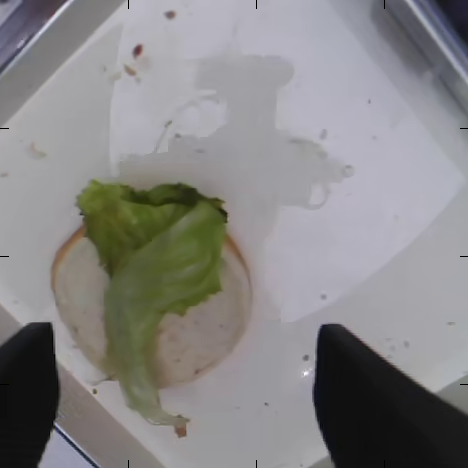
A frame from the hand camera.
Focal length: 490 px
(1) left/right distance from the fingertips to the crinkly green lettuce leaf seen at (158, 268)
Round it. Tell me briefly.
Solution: My estimate is 0.01 meters left.
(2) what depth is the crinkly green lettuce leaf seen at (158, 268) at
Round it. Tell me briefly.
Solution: I'd estimate 0.19 meters.
